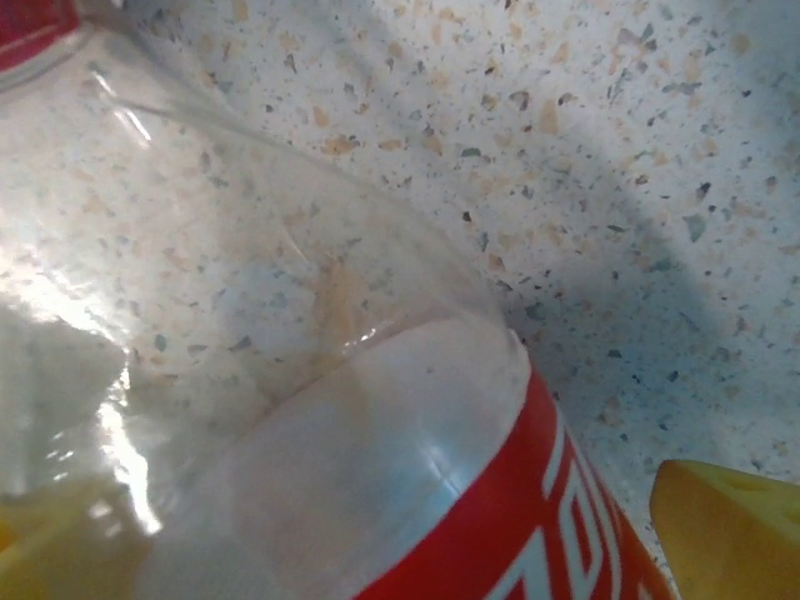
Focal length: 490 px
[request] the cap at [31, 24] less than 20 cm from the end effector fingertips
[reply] Yes.
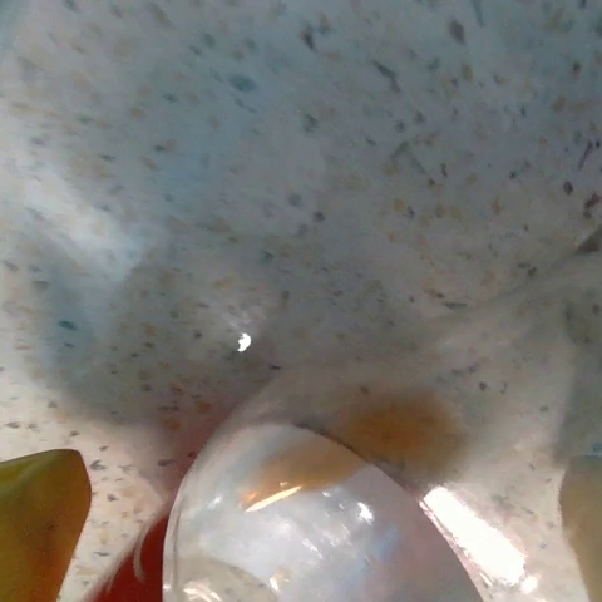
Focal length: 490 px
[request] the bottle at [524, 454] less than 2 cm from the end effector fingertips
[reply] No.
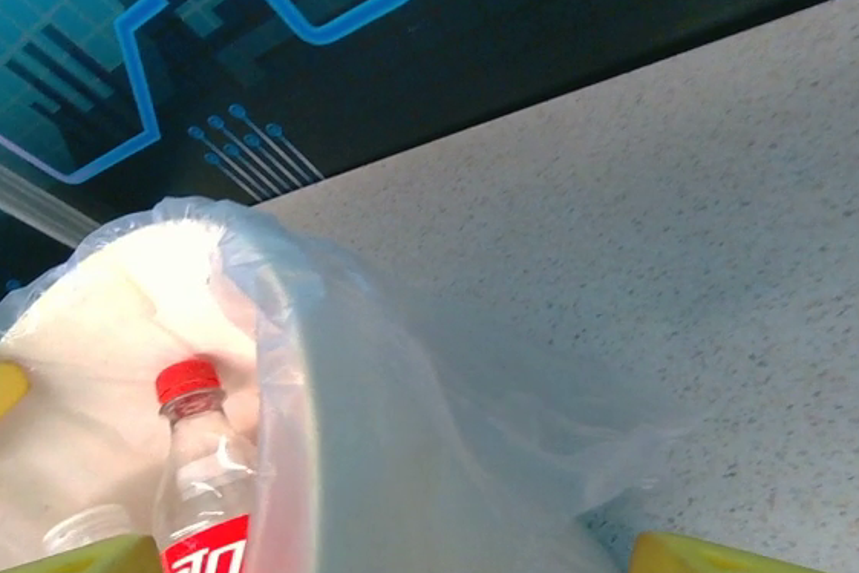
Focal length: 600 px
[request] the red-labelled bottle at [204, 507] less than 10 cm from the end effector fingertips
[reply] No.
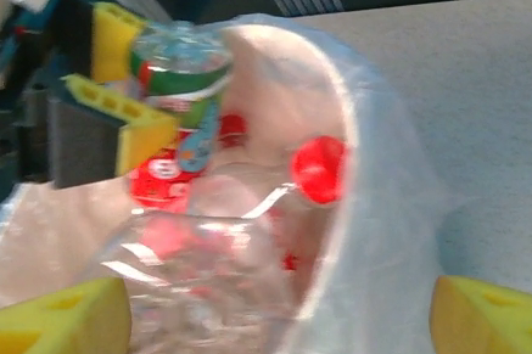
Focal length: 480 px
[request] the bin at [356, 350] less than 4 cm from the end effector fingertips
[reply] No.
